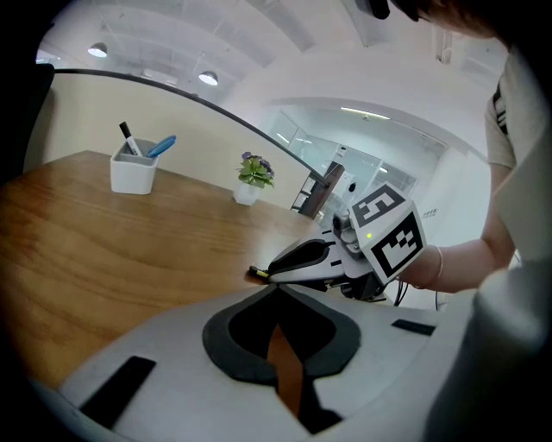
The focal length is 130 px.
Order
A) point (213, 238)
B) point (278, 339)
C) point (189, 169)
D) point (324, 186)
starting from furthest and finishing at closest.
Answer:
point (324, 186) > point (189, 169) > point (213, 238) > point (278, 339)

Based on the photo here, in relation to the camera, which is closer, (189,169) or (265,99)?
(189,169)

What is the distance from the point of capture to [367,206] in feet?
0.424

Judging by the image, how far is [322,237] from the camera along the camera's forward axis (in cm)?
18.5

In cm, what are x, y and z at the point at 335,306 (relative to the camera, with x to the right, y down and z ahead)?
(3.4, 5.0, 6.4)

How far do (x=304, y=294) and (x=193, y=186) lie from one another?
393 mm

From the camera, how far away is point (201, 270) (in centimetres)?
14.3

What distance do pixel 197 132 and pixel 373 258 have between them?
24.70 inches

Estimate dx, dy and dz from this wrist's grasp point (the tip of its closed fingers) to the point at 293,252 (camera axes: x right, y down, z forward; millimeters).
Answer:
(16, -6, 77)

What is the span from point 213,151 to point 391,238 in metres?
0.626

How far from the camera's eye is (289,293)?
0.297ft

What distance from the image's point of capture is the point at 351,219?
0.140 m

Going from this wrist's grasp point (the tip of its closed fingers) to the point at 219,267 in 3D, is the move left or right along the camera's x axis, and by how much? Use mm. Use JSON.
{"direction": "left", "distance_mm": 85}

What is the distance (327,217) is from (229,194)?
3344 mm

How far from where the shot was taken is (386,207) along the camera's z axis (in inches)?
4.16

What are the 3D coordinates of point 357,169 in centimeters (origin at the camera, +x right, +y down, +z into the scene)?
(202.9, -127.9, 286.8)

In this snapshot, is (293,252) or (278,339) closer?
(278,339)

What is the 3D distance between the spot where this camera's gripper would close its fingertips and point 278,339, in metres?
0.075

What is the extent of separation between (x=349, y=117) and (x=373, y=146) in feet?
3.374

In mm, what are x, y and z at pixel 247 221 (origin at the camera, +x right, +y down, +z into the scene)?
(-73, 3, 311)

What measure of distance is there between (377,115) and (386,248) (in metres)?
3.580

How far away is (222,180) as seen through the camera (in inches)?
23.16

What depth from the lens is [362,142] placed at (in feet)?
8.669

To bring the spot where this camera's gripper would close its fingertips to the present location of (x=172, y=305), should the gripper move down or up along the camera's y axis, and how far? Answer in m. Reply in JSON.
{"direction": "down", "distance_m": 0.028}

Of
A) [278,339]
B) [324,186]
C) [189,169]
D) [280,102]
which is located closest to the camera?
[278,339]

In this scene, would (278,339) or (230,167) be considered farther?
(230,167)

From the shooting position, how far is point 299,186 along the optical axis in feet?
3.333
